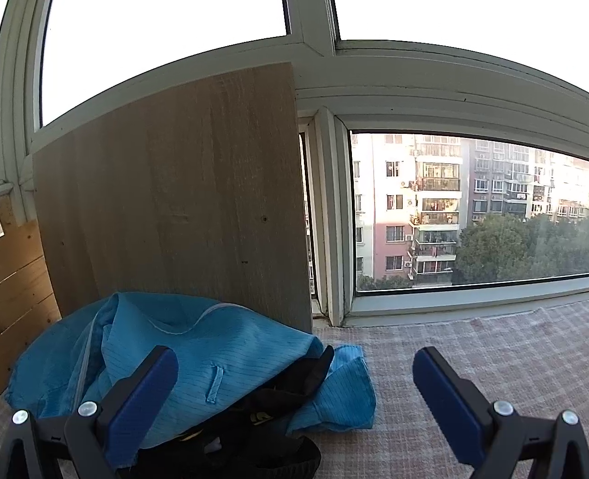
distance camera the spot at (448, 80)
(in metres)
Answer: 0.308 m.
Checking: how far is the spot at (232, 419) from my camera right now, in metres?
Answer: 0.239 m.
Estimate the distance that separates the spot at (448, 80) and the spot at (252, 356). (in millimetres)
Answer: 432 mm.
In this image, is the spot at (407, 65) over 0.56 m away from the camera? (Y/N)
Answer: N.
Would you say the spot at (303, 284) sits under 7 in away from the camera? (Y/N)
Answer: N.
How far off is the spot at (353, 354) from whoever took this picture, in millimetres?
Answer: 322 mm.
